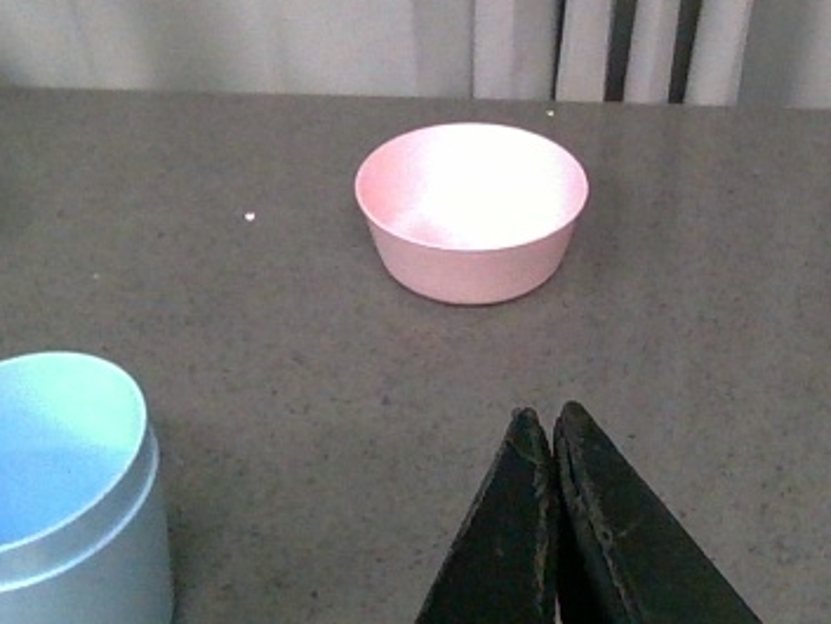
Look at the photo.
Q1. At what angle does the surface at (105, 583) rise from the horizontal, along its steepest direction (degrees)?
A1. 83°

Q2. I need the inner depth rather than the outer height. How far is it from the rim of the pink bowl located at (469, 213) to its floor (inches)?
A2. 1.7 in

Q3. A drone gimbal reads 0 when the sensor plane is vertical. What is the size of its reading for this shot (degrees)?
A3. 39°

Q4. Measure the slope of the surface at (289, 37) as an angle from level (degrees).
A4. 85°

